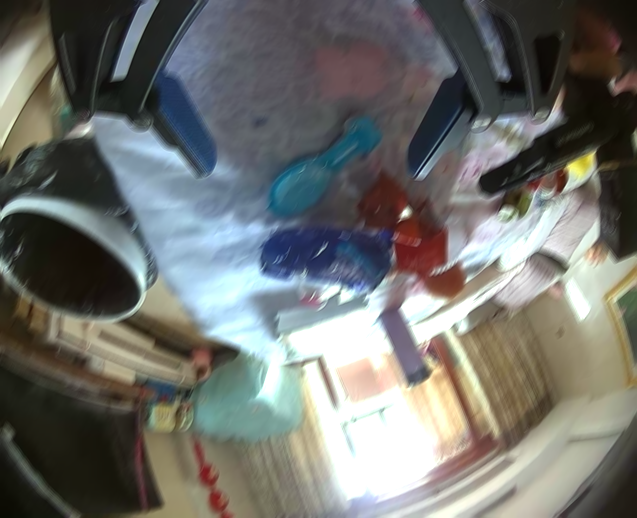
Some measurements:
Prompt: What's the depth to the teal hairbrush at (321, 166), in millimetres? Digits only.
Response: 165

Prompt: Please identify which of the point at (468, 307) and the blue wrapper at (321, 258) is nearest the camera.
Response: blue wrapper at (321, 258)

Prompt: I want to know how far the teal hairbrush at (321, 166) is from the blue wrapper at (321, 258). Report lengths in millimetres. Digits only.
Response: 66

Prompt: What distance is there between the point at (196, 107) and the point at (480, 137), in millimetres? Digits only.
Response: 257

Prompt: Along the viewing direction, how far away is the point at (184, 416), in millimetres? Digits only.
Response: 1143

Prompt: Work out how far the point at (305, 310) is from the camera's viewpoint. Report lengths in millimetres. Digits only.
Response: 355

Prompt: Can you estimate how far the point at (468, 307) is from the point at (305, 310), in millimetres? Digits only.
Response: 1816

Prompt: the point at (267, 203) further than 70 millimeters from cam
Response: yes

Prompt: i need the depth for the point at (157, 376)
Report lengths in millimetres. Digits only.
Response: 1010

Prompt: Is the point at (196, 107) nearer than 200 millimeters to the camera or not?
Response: yes

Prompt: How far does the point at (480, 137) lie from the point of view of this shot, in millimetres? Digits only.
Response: 195

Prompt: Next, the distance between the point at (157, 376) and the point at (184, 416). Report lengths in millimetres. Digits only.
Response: 412

